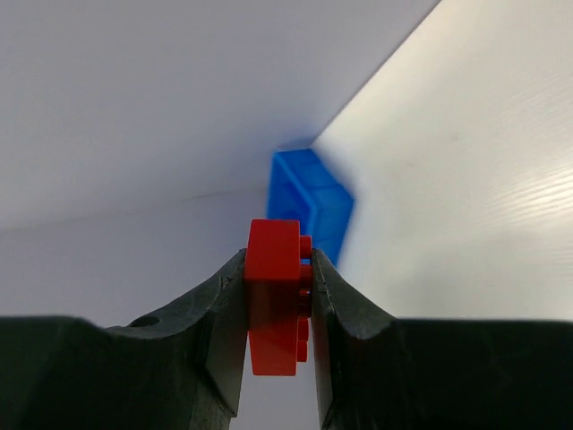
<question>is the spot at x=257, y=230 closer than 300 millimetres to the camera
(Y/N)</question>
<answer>Y</answer>
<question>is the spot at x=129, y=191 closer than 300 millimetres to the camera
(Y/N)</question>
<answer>N</answer>
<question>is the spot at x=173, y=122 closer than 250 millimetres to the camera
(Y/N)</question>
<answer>N</answer>
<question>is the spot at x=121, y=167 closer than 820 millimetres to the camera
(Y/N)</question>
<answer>Y</answer>
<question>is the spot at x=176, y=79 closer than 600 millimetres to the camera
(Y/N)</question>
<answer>Y</answer>
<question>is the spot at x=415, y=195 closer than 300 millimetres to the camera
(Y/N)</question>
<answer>N</answer>
